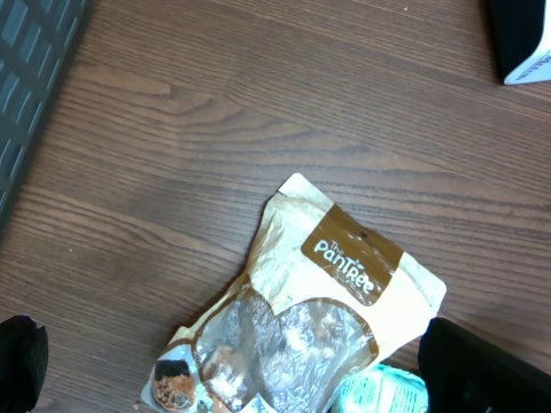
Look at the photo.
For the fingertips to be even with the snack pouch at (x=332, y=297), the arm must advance 16cm.
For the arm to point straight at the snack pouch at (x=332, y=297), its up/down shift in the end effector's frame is 12cm down.
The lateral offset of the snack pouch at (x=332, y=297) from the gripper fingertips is 9cm to the right.
